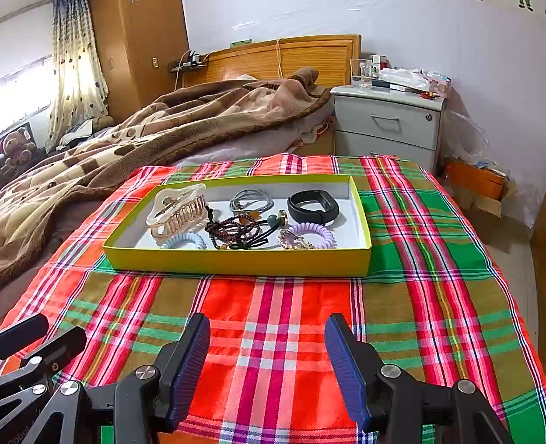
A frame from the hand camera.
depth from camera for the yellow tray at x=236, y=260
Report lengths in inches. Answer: ~9.3 in
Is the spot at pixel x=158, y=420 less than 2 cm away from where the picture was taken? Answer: No
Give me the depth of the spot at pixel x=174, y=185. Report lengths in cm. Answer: ~37.8 cm
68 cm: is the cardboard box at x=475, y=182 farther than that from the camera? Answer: Yes
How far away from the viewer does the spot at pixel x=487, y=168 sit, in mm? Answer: ~883 mm
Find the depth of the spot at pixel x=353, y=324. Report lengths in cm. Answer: ~19.5 cm
